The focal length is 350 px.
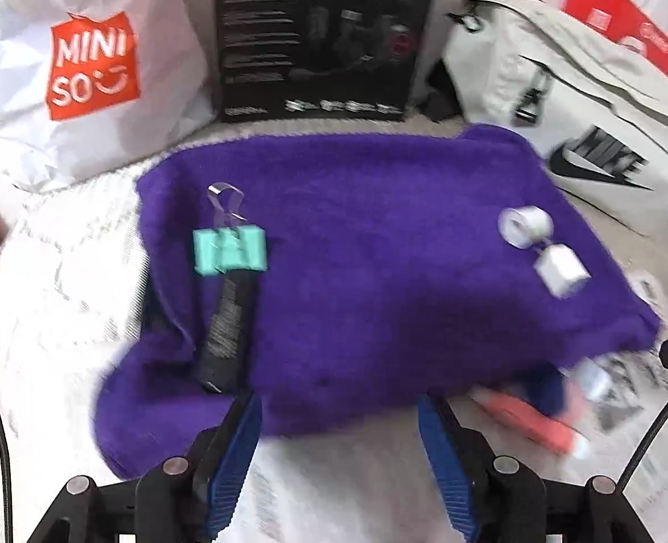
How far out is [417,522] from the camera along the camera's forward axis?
0.134 metres

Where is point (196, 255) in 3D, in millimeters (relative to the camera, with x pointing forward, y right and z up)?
(215, -89, 12)

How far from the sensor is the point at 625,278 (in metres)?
0.206

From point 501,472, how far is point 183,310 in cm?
16.8

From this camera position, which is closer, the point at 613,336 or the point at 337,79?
the point at 613,336

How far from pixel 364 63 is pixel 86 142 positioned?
0.906ft

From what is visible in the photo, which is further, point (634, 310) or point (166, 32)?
point (166, 32)

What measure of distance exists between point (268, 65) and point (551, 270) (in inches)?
12.32

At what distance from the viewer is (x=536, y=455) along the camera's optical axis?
0.157 meters

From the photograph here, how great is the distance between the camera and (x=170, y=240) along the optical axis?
0.198 m

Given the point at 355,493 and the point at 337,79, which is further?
the point at 337,79

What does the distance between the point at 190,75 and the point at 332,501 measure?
0.354 metres

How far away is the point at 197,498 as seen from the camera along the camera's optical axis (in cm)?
6.2

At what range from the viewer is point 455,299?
0.216m

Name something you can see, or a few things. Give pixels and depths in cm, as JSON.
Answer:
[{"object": "purple terry towel", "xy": [374, 255], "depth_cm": 23.3}, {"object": "slim black rectangular bar", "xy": [227, 335], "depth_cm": 17.3}, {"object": "mint-green metal binder clip", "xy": [231, 249], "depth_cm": 21.0}]

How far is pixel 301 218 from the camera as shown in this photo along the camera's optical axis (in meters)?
0.250

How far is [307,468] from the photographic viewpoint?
15.1cm

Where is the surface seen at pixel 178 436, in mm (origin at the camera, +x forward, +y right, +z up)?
(130, -69, -70)
